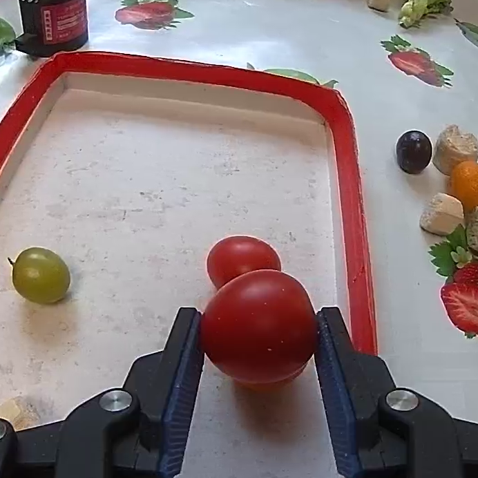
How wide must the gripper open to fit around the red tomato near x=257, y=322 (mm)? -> 31 mm
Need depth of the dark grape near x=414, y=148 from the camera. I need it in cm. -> 27.3 cm
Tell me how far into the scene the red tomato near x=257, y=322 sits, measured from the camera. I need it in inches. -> 4.2 in
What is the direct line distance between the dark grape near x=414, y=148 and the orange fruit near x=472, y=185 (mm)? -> 47 mm
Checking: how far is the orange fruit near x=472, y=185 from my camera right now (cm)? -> 25.1 cm
